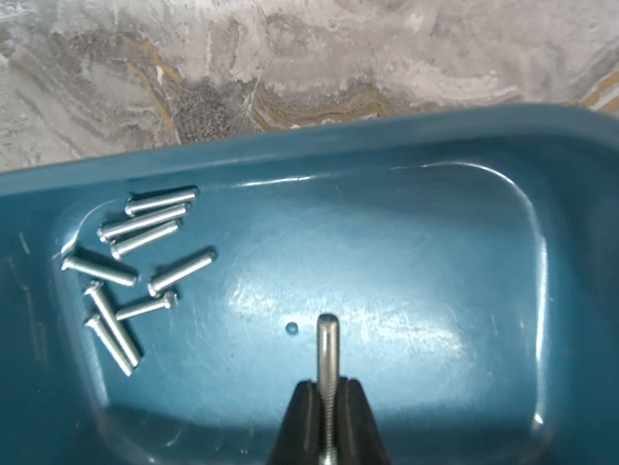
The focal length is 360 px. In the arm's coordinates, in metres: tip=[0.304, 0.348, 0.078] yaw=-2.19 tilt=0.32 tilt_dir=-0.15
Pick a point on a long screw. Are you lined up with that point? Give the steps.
Long screw: pixel (328, 330)
Where the gripper would land: (355, 292)
Error right in the image ~ -0.002 m
Error up in the image ~ 0.018 m (as if seen from straight overhead; perspective puts the point's pixel below the landing spot)
Image right, in the arm's axes = (cos(yaw), sin(yaw)) = (cos(-2.19), sin(-2.19)) = (-0.580, -0.814)
Image up, in the arm's axes = (-sin(yaw), cos(yaw)) = (0.814, -0.580)
Move = error right * image right + error up * image up = -0.002 * (-0.580, -0.814) + 0.018 * (0.814, -0.580) = (0.016, -0.009) m
New position = tip + move = (0.304, 0.348) + (0.016, -0.009) = (0.320, 0.339) m
Distance to move = sqrt(0.016**2 + (-0.009)**2) = 0.018 m
Lined up (within 0.02 m)? 0.018 < 0.02, so yes
